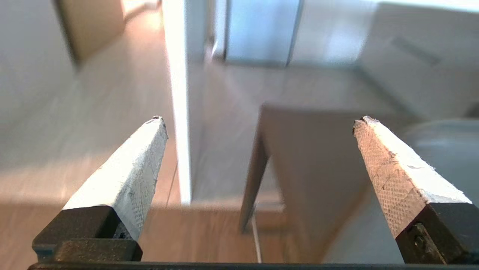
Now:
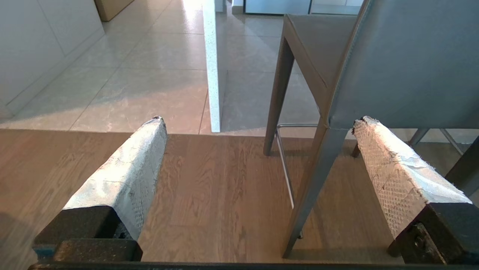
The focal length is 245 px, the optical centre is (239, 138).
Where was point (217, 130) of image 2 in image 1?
[187, 201]
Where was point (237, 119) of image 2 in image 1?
[210, 185]
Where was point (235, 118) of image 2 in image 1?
[209, 184]
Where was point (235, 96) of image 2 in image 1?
[211, 156]
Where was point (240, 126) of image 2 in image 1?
[214, 194]
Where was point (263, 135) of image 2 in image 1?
[238, 208]
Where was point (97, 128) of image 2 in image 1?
[47, 196]
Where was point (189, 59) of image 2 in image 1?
[164, 110]
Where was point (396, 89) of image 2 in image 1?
out of view
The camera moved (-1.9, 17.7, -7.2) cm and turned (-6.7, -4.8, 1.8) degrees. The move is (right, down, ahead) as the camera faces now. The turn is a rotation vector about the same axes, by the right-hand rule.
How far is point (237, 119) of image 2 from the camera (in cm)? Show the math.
In image 1: (210, 185)
Lens distortion: small
Corrected for the turn = (210, 185) rotated by (6.7, 4.8, -1.8) degrees = (232, 156)
Disparity in y = 156 - 119 = 37 px
Pixels from centre = 156 - 138 = 18 px
Depth = (focal length * move down - pixels from centre * move ahead) / disparity = (245 * 17.7 - 18 * (-7.2)) / 37 = (4336.5 - (-129.6)) / 37 = 4466.1 / 37 = 120.7 cm
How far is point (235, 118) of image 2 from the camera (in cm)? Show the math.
In image 1: (209, 184)
Lens distortion: small
Corrected for the turn = (209, 184) rotated by (6.7, 4.8, -1.8) degrees = (231, 155)
Disparity in y = 155 - 118 = 37 px
Pixels from centre = 155 - 138 = 17 px
Depth = (focal length * move down - pixels from centre * move ahead) / disparity = (245 * 17.7 - 17 * (-7.2)) / 37 = (4336.5 - (-122.4)) / 37 = 4458.9 / 37 = 120.5 cm
